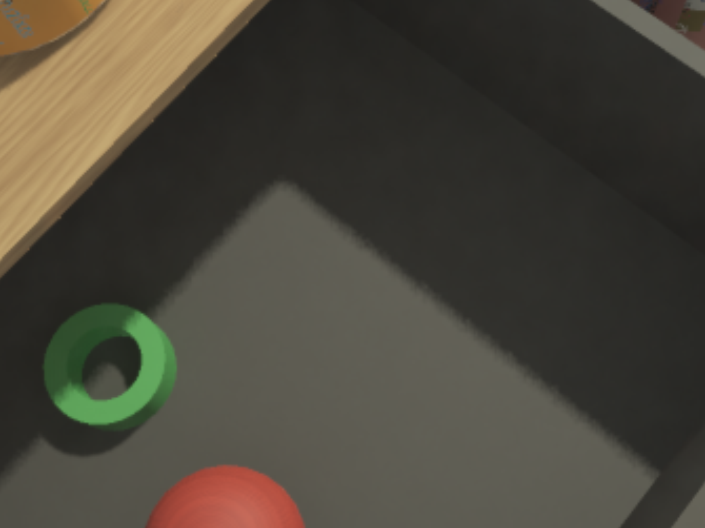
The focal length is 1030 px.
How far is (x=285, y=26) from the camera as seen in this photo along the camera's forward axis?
49.8 cm

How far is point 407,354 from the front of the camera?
17.54 inches

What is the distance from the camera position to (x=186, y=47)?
0.312m

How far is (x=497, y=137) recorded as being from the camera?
18.56 inches

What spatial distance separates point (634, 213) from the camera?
45.5 cm

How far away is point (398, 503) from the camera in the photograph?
1.402 ft

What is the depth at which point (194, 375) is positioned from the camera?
0.451 meters

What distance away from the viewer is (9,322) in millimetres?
466
